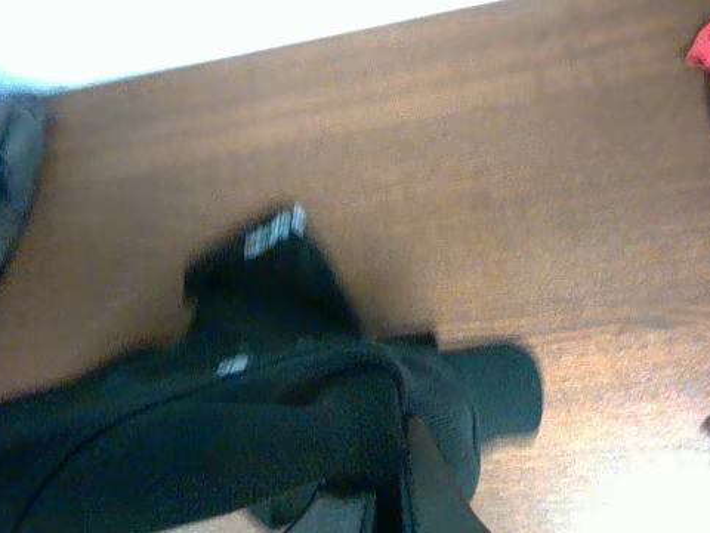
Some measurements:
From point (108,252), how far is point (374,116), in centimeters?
34.4 cm.

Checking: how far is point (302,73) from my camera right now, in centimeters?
59.2 cm.

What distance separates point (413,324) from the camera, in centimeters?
47.3 cm.

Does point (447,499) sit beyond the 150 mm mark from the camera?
No.

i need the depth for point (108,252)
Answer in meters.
0.567 m.

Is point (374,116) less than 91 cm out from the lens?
Yes.

